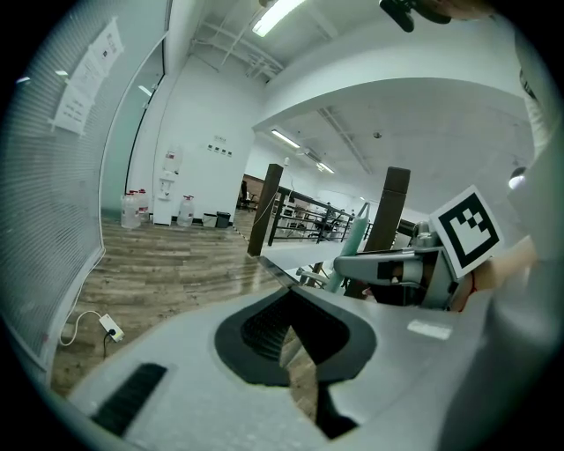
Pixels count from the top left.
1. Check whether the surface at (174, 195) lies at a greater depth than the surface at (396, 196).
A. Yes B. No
A. Yes
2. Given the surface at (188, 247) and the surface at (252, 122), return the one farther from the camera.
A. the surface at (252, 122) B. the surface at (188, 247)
A. the surface at (252, 122)
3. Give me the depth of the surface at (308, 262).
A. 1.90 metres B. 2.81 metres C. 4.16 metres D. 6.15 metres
B. 2.81 metres
